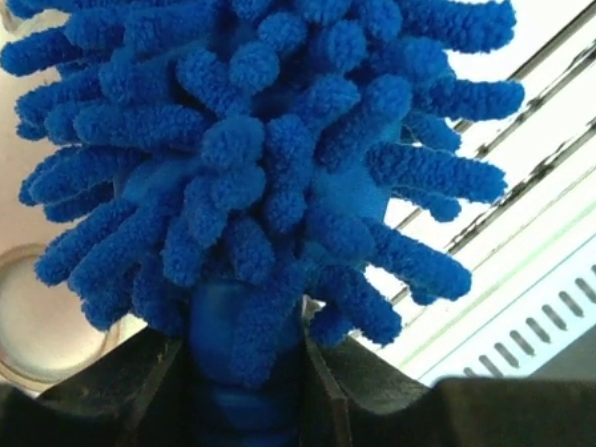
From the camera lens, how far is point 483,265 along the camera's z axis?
29.6cm

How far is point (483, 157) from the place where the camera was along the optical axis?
0.289 m

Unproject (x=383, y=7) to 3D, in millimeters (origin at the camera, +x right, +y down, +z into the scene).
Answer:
(15, -38, 93)

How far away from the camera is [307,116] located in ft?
0.302

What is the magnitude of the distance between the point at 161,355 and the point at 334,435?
0.036 metres

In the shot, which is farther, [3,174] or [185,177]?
[3,174]

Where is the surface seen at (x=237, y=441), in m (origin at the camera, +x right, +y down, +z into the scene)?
(-0.012, 0.042, 0.099)

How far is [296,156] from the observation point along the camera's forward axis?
0.091 metres

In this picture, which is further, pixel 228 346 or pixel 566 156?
pixel 566 156

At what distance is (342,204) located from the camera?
99 millimetres

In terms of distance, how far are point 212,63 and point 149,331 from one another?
54 millimetres

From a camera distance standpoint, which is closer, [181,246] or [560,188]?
[181,246]

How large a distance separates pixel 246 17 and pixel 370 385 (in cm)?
6.6

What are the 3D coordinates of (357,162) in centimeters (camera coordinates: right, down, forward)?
(1.1, -1.1, 10.0)

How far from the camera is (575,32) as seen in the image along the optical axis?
282 millimetres

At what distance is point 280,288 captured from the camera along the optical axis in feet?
0.316

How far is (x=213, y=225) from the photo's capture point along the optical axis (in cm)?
9.0

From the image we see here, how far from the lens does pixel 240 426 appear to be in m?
0.099

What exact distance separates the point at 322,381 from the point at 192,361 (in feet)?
0.105

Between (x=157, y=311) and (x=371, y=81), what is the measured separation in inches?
2.35

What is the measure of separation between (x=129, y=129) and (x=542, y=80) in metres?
0.253
